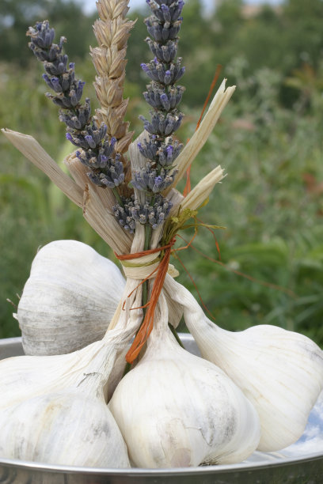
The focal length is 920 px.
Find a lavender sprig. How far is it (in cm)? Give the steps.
Location: (76, 111)
Endpoints: (35, 25), (119, 198)
Size in pixels = √((119 − 35)² + (198 − 25)²) = 192 px
Actual size ≈ 7.5 cm
Depth = focal length × actual size ÷ size in pixels = 920 × 7.5 ÷ 192 = 35.9 cm
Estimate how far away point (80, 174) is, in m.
0.380
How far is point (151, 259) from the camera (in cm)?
38.5
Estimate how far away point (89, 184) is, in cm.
37.8
